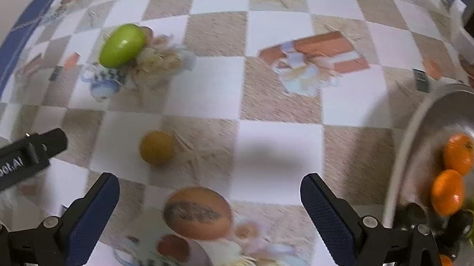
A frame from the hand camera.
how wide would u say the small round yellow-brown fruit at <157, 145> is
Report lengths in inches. 1.1
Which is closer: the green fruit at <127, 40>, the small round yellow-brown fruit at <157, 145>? small round yellow-brown fruit
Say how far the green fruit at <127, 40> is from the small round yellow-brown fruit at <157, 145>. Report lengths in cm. 11.6
